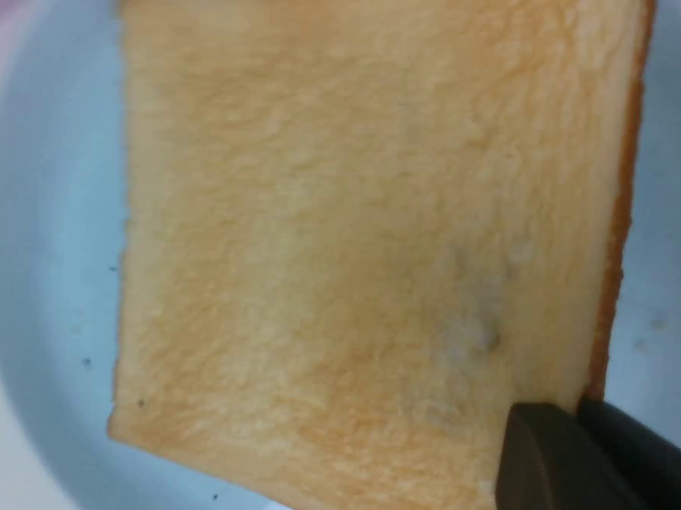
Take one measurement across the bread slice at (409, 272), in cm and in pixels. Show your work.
True size ≈ 10.3 cm
Opposite edges: (123, 265), (619, 278)
Size in the image = √((619 − 123)² + (278 − 265)²) = 496 px
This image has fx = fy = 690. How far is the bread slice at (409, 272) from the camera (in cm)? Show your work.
Depth = focal length × true size / size in the image = 690 × 10.3 / 496 = 14.3 cm
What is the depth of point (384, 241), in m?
0.14
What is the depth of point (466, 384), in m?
0.14
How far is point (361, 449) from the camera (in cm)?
14.5
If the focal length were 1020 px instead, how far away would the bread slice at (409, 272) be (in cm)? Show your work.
Depth = focal length × true size / size in the image = 1020 × 10.3 / 496 = 21.2 cm
